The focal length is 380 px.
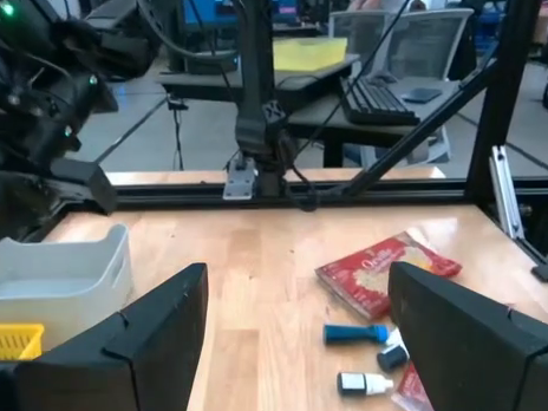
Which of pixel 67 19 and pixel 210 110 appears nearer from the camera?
pixel 67 19

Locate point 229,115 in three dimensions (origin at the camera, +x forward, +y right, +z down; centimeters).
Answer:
(406.6, -47.6, -96.0)

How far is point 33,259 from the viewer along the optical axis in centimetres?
48.2

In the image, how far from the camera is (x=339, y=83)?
3.824 feet

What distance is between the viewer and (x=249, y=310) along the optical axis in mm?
451

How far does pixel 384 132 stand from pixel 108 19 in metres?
0.65

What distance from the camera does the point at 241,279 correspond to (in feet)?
1.64

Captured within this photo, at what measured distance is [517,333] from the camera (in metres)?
0.07

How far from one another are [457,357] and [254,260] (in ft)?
1.54

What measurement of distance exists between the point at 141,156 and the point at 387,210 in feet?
9.11

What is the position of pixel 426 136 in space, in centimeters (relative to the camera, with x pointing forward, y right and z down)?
(62.6, 24.7, -11.2)

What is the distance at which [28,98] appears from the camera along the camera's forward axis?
28.9 centimetres

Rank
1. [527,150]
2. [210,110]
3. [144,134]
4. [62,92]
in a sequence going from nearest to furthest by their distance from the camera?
[62,92] → [527,150] → [144,134] → [210,110]

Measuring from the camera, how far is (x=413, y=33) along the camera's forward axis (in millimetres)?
1469

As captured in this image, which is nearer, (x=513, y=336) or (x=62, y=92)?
(x=513, y=336)

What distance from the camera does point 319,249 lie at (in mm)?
557

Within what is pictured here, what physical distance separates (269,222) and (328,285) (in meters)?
0.18
